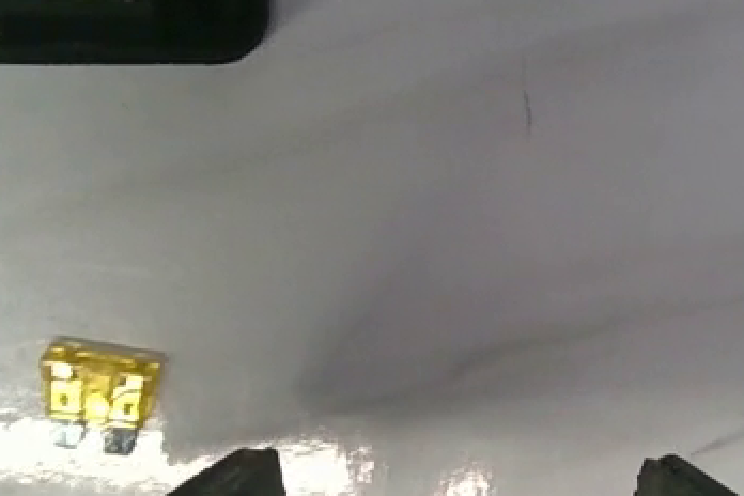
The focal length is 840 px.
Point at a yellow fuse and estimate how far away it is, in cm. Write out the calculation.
Pixel: (99, 385)
Opposite edges: (43, 387), (152, 406)
Apparent size = √((152 − 43)² + (406 − 387)²) = 111 px
Physical size ≈ 1.9 cm
Distance from the camera = focal length × physical size ÷ apparent size = 840 × 1.9 ÷ 111 = 14.4 cm
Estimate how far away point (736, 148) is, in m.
0.155
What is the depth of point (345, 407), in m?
0.161
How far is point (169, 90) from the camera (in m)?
0.135
